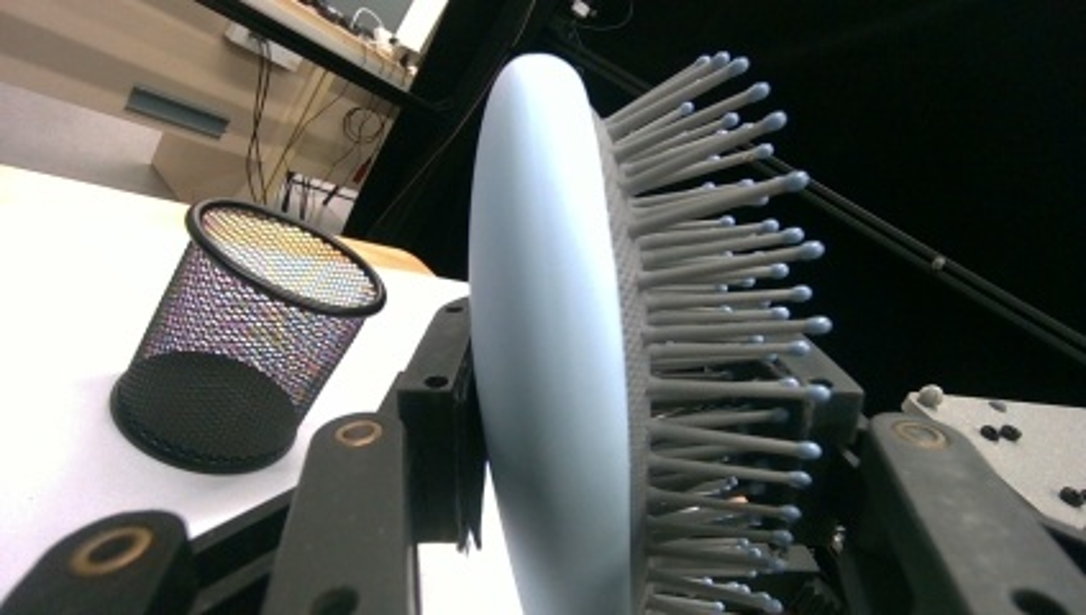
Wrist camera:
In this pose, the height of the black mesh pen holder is 9.8 cm.
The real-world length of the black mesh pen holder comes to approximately 12.4 cm.
